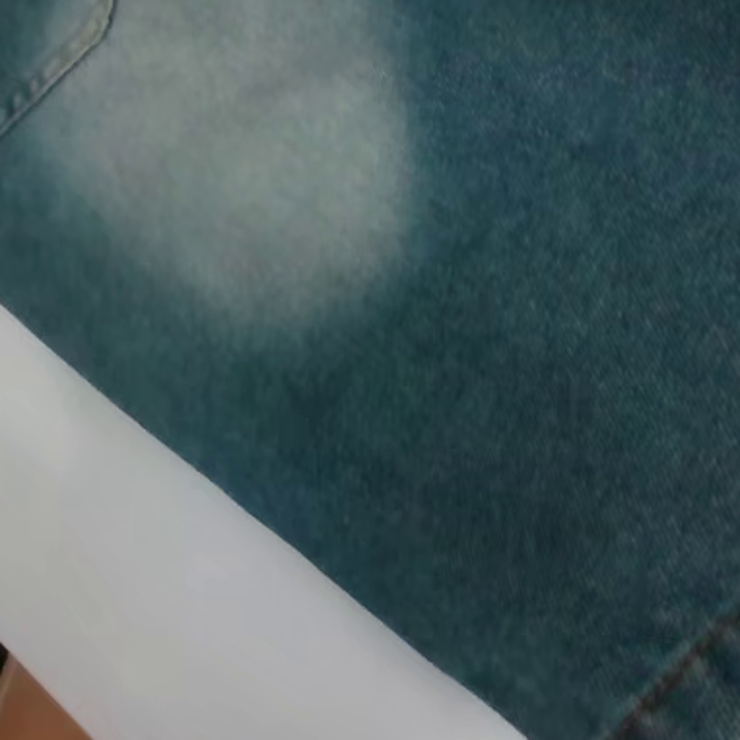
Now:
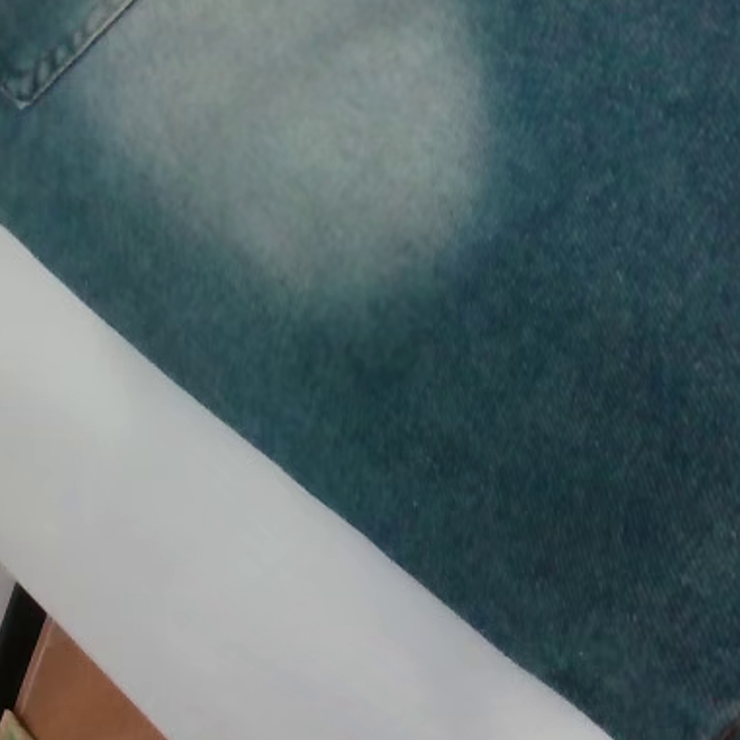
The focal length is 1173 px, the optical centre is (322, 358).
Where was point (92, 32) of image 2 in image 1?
[48, 80]
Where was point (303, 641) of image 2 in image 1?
[242, 656]
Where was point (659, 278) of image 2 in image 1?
[566, 306]
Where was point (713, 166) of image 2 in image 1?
[613, 203]
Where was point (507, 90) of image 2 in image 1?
[430, 134]
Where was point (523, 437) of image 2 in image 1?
[445, 456]
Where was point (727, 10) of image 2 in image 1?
[624, 62]
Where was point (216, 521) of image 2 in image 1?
[160, 542]
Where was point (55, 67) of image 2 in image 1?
[12, 112]
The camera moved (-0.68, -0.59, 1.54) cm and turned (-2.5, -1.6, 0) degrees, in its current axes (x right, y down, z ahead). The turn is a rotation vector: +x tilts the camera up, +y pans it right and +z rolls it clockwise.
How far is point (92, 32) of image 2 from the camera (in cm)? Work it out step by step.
Same point in image 1: (48, 80)
Lens distortion: small
Corrected for the turn = (48, 80) rotated by (2.5, 1.6, 0) degrees = (79, 27)
Parallax in x = 79 - 92 = -13 px
Pixels from centre = 79 - 322 = -243 px
Depth = (focal length * move right - pixels from centre * move ahead) / parallax = (1173 * (-0.68) - (-243) * 1.54) / (-13) = (-797.64 - (-374.22)) / (-13) = -423.42 / (-13) = 32.6 cm
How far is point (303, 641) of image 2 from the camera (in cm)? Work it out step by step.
Same point in image 1: (242, 656)
Lens distortion: small
Corrected for the turn = (242, 656) rotated by (2.5, 1.6, 0) degrees = (275, 602)
Parallax in y = 602 - 641 = -39 px
Pixels from centre = 602 - 358 = 244 px
Depth = (focal length * move down - pixels from centre * move ahead) / parallax = (1173 * (-0.59) - 244 * 1.54) / (-39) = (-692.07 - 375.76) / (-39) = -1067.83 / (-39) = 27.4 cm
